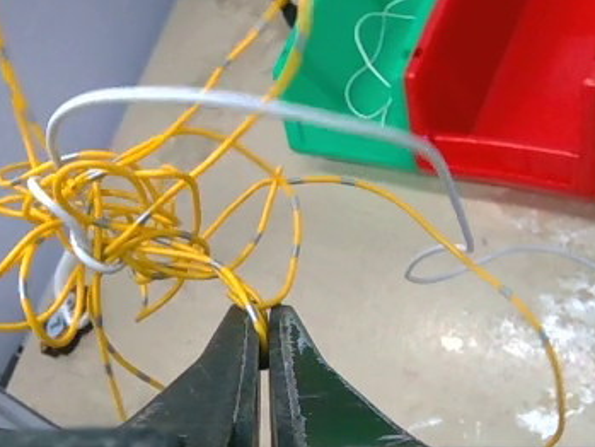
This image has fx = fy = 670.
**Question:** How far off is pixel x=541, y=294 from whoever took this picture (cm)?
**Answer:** Approximately 39.0 cm.

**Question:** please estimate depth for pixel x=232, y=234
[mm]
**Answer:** Approximately 576 mm.

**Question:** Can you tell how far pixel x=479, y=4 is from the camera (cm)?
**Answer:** Approximately 44.1 cm.

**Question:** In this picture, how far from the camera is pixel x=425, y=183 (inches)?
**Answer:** Approximately 18.6 in.

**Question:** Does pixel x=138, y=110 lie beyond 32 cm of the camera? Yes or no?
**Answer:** Yes.

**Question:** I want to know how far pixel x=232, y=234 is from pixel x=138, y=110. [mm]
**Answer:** Approximately 268 mm.

